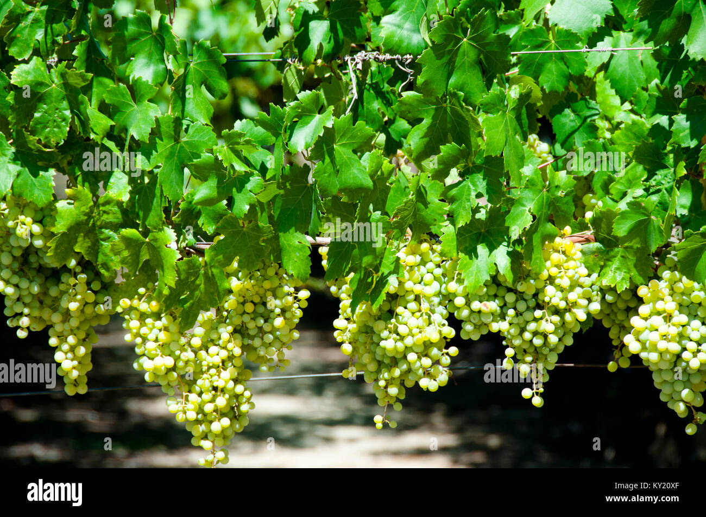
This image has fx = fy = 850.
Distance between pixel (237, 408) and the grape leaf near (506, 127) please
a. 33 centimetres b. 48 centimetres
b

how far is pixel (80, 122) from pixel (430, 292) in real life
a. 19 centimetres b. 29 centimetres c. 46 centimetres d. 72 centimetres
c

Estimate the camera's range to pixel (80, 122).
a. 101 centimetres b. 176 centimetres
a

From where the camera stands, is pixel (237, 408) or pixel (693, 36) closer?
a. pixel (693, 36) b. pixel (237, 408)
a

